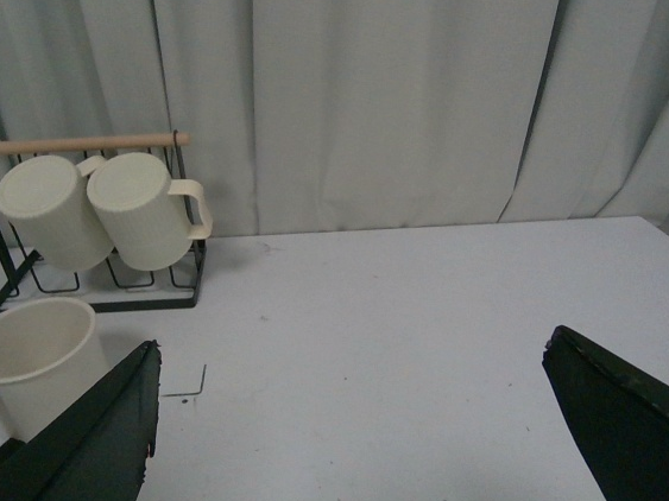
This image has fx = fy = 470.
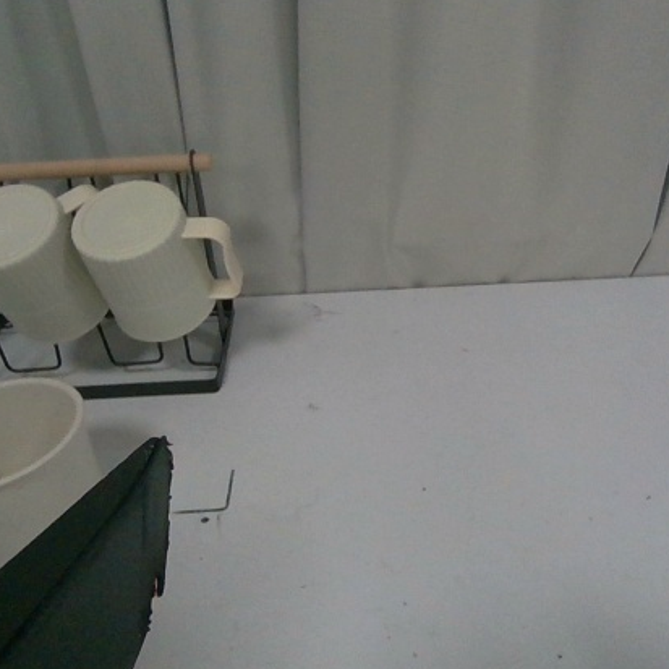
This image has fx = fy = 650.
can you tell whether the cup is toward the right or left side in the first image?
left
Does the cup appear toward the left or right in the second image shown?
left
